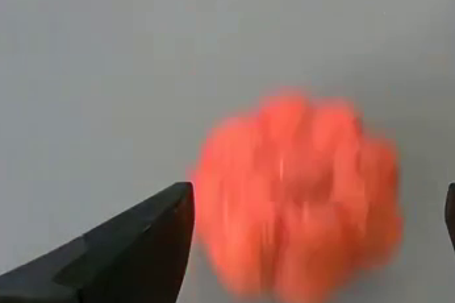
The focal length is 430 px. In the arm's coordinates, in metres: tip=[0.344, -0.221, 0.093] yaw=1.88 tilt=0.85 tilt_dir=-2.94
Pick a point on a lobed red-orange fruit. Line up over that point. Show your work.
Lobed red-orange fruit: at (297, 214)
Where the gripper would land: (307, 228)
Gap right in the image ≈ -0.003 m
Gap up in the image ≈ 0.004 m
Image right, in the arm's axes = (cos(yaw), sin(yaw)) = (cos(1.88), sin(1.88)) = (-0.304, 0.953)
Image up, in the arm's axes = (-sin(yaw), cos(yaw)) = (-0.953, -0.304)
Move = gap right × image right + gap up × image up = -0.003 × (-0.304, 0.953) + 0.004 × (-0.953, -0.304) = (-0.003, -0.004) m
Goal = tip + move = (0.344, -0.221) + (-0.003, -0.004) = (0.341, -0.225) m
Length of the move = √((-0.003)² + (-0.004)²) = 0.005 m
Lined up to begin with (within 0.02 m)? 0.005 < 0.02, so yes
